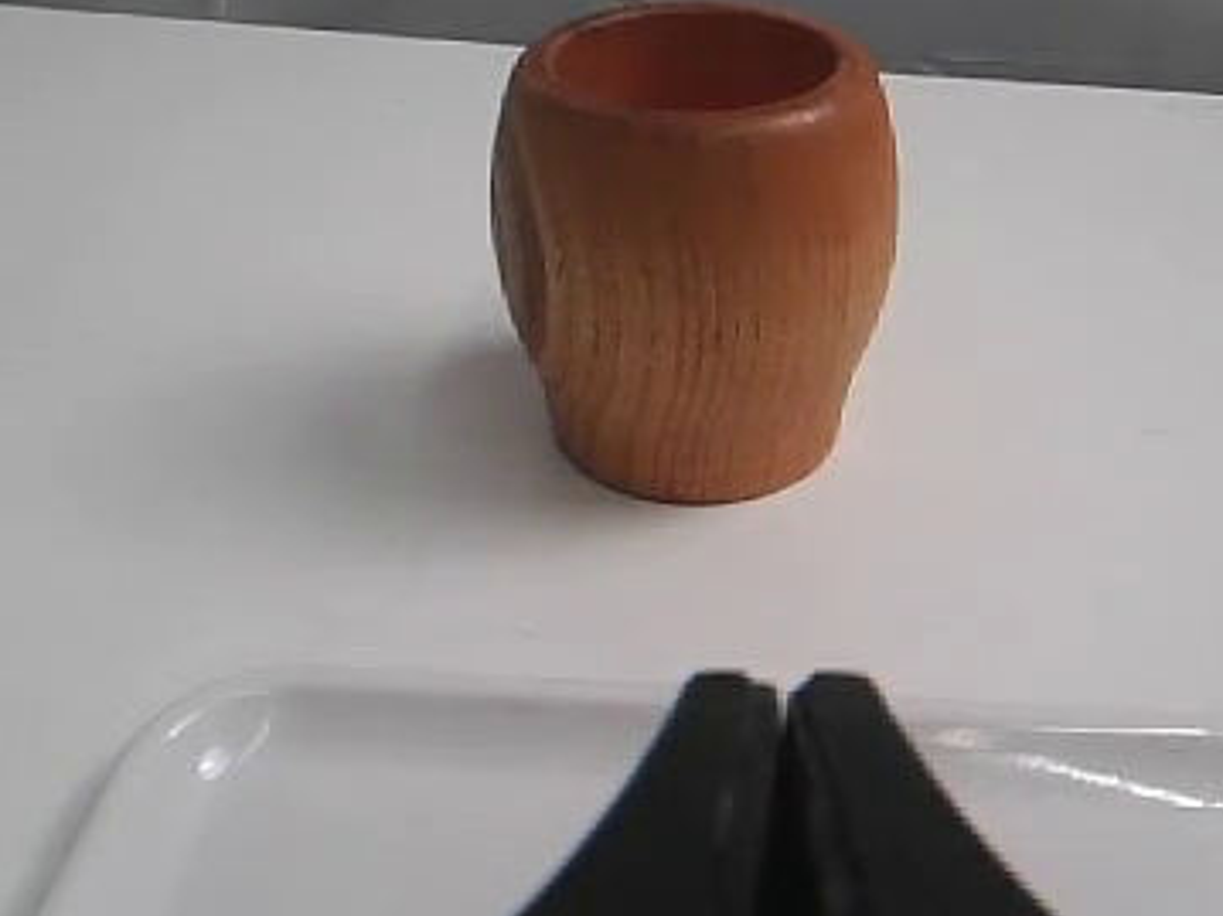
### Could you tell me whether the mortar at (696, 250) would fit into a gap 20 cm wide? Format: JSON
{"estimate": true}

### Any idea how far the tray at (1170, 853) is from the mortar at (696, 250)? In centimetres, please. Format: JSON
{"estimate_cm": 16.8}

